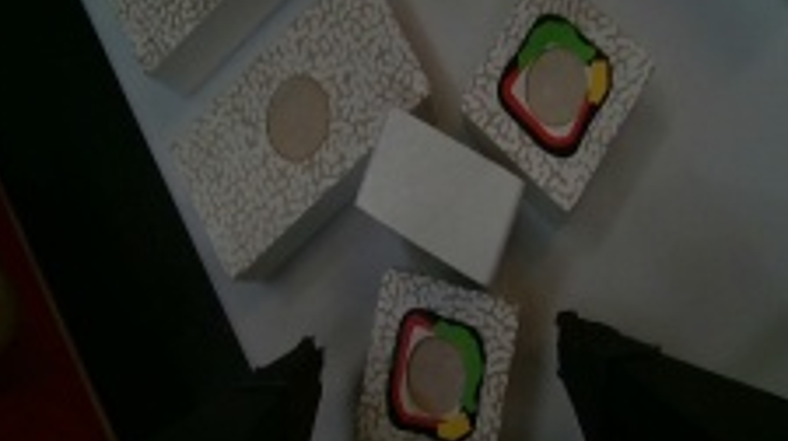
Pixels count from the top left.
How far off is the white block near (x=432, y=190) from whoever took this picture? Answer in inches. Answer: 5.4 inches
